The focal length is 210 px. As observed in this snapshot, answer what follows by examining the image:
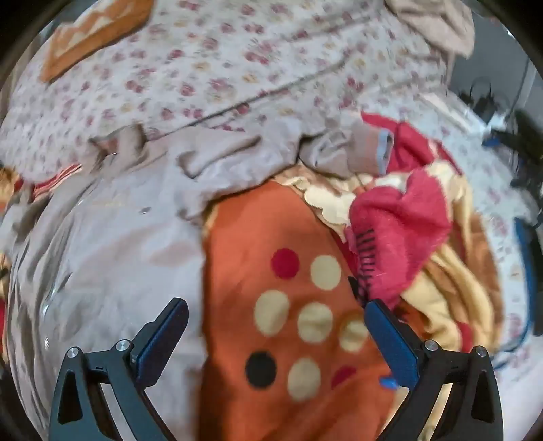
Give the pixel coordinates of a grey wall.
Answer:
(495, 50)

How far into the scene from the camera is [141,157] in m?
0.301

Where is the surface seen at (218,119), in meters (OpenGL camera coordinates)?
(-0.101, 0.223, -0.331)

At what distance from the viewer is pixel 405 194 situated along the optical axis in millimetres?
159

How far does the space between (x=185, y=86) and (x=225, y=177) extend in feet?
0.811

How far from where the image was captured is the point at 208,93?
0.301 metres

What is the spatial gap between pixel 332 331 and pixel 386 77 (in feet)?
1.597

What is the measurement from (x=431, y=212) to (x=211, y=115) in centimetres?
37.0

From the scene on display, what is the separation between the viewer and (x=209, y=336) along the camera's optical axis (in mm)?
154

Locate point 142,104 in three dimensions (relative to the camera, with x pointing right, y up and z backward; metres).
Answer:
(-0.258, 0.269, -0.288)

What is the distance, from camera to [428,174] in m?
0.151

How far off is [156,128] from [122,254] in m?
0.279

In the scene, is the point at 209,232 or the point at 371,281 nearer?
the point at 371,281

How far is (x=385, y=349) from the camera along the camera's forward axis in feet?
0.261

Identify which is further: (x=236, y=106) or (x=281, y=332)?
(x=236, y=106)

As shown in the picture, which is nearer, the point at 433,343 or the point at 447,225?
the point at 433,343

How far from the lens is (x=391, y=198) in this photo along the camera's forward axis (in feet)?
0.587

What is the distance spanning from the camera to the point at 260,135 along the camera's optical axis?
285 millimetres
